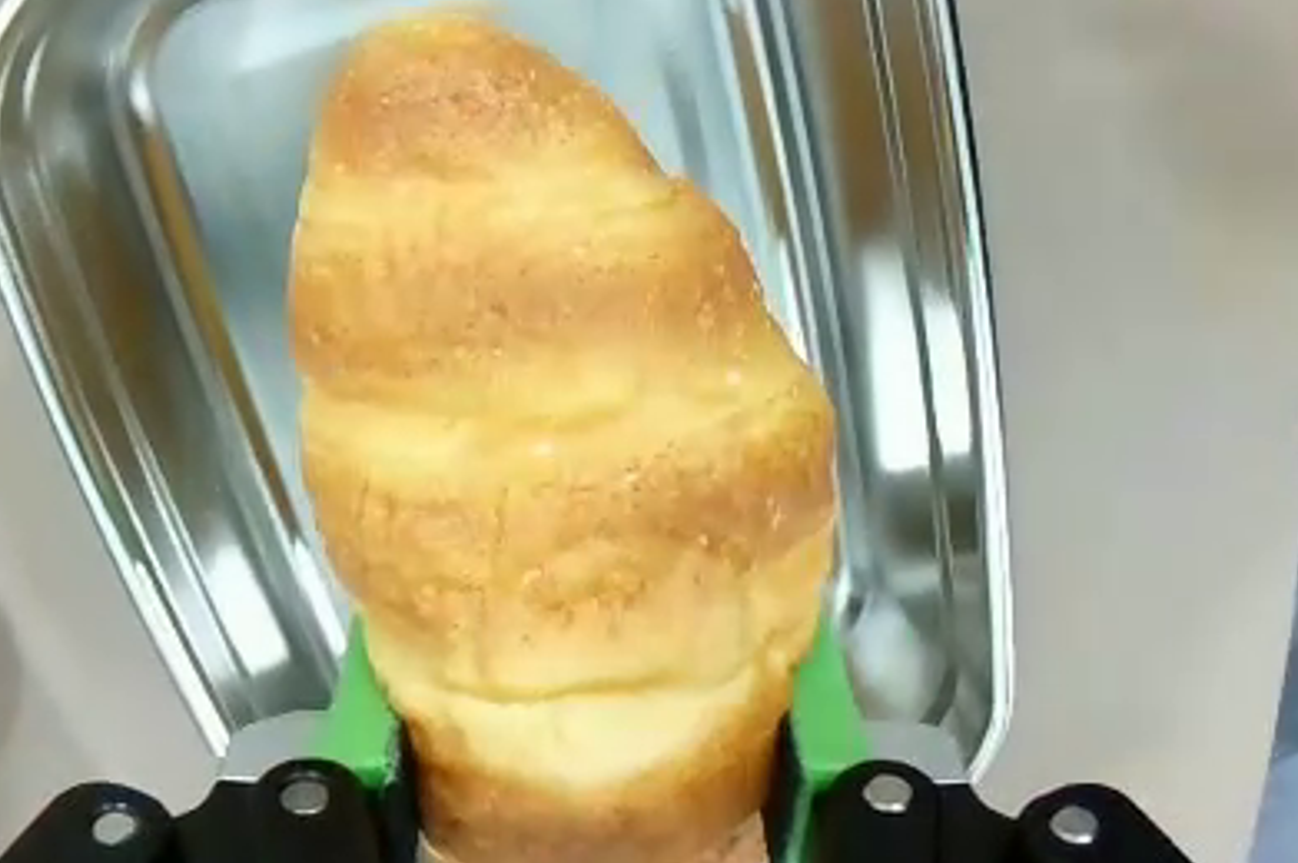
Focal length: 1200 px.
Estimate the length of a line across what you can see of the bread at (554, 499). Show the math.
True size ≈ 5.1 cm
Edges: (343, 574), (828, 403)
Size in the image = √((828 − 343)² + (574 − 403)²) = 514 px
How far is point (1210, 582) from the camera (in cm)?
27.2
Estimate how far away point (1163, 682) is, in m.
0.281
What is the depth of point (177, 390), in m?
0.180
